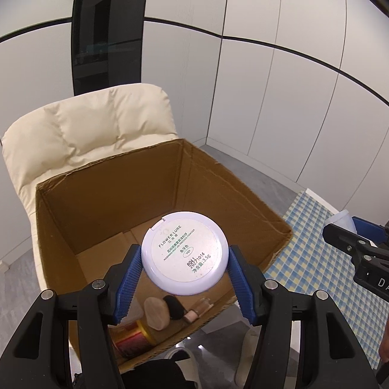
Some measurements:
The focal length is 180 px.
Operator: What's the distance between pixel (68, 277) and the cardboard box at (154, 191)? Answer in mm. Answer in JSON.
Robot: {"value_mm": 256}
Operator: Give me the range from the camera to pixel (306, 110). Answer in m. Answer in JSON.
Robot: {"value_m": 0.994}
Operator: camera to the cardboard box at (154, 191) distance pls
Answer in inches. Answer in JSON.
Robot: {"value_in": 15.8}
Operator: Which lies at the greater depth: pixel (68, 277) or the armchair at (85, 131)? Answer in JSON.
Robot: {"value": "armchair at (85, 131)"}
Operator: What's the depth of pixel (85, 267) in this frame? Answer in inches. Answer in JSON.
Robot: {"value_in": 13.1}
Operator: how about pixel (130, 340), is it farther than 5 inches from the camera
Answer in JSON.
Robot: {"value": true}
